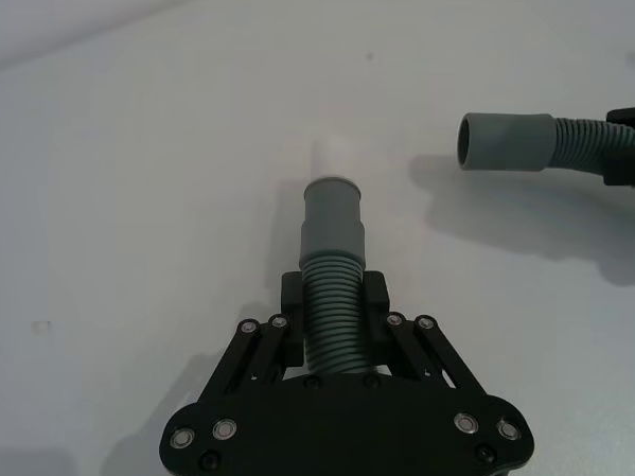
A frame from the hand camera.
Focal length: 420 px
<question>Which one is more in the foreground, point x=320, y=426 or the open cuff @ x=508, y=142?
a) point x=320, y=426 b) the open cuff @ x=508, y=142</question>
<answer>a</answer>
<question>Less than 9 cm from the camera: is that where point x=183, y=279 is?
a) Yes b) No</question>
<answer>b</answer>
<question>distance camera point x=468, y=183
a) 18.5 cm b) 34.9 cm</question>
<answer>a</answer>
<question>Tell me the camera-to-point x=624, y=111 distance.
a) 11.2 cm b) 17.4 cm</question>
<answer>b</answer>
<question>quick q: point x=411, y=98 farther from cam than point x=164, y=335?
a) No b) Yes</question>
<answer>b</answer>
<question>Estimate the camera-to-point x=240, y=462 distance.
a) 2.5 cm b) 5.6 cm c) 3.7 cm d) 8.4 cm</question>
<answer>d</answer>
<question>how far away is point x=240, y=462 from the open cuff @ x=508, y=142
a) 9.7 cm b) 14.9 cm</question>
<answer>b</answer>
